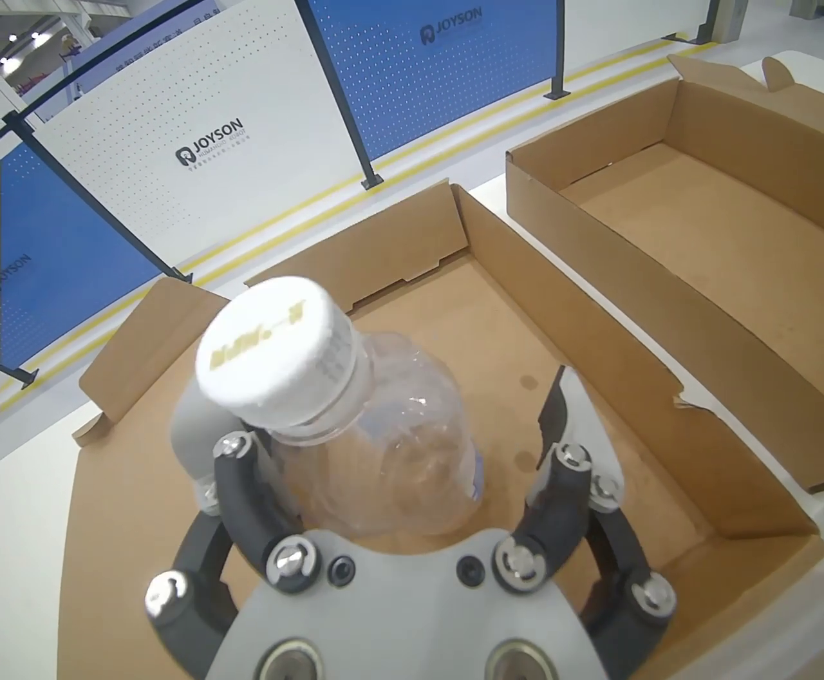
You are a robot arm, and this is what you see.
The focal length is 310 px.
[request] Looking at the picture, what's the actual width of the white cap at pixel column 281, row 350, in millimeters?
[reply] Approximately 29 mm.
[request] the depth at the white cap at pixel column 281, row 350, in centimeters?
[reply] Maybe 5.4 cm.
